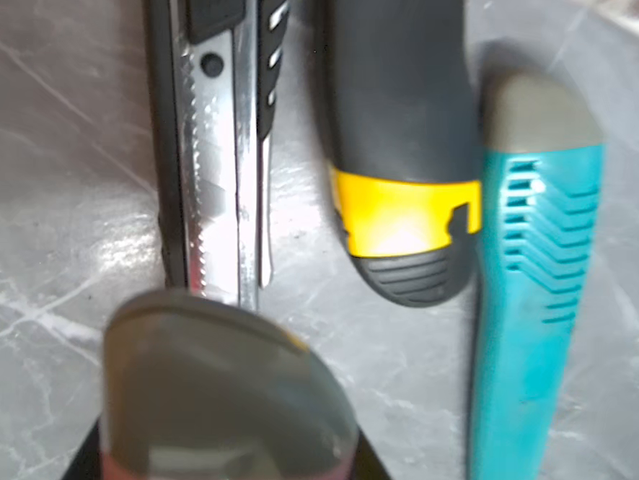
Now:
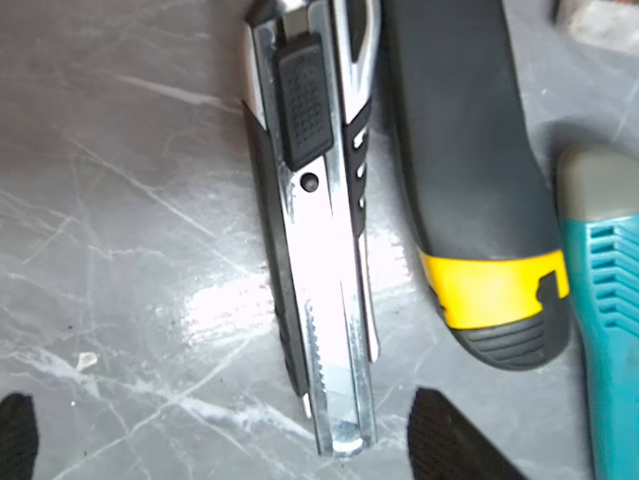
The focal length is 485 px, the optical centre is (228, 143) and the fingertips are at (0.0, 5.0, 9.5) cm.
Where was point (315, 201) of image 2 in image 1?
[217, 90]
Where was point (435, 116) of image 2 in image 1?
[368, 3]
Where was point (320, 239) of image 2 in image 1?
[218, 137]
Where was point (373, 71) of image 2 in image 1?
out of view
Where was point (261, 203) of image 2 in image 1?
[151, 85]
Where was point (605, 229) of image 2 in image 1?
[526, 164]
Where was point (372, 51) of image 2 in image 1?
out of view
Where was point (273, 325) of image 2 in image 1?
[156, 237]
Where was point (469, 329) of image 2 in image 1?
[371, 258]
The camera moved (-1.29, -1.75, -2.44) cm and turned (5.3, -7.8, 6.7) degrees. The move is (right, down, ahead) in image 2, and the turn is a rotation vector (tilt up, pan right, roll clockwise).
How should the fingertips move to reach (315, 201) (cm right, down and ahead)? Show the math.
Match in image 1: (217, 90)
Lens distortion: small
Corrected for the turn = (217, 90) rotated by (-5.3, 7.8, -6.7) degrees = (280, 133)
Shift in y = 133 - 201 = -68 px
Pixels from centre = 133 - 143 = -10 px
Depth = (focal length · move down - pixels from centre · move ahead) / shift = (485 · (-1.75) - (-10) · (-2.44)) / (-68) = (-848.75 - 24.4) / (-68) = -873.15 / (-68) = 12.8 cm
Right of the camera = (x - centre x) · depth / focal length = (315 - 228) · 12.8 / 485 = 2.3 cm
Down from the camera = (y - centre y) · depth / focal length = (201 - 143) · 12.8 / 485 = 1.5 cm
Offset = (right, down, depth) - fingertips = (2.3, 1.5, 12.8) - (0.0, 5.0, 9.5) = (2.3, -3.5, 3.3) cm
Between the fingers? no
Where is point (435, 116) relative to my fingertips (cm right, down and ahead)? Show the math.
Match in image 1: (368, 3)
Lens distortion: small
Corrected for the turn = (368, 3) rotated by (-5.3, 7.8, -6.7) degrees = (423, 26)
Shift in y = 26 - 116 = -90 px
Pixels from centre = 26 - 143 = -117 px
Depth = (focal length · move down - pixels from centre · move ahead) / shift = (485 · (-1.75) - (-117) · (-2.44)) / (-90) = (-848.75 - 285.48) / (-90) = -1134.23 / (-90) = 12.6 cm
Right of the camera = (x - centre x) · depth / focal length = (435 - 228) · 12.6 / 485 = 5.4 cm
Down from the camera = (y - centre y) · depth / focal length = (116 - 143) · 12.6 / 485 = -0.7 cm
Offset = (right, down, depth) - fingertips = (5.4, -0.7, 12.6) - (0.0, 5.0, 9.5) = (5.4, -5.7, 3.1) cm
Between the fingers? no
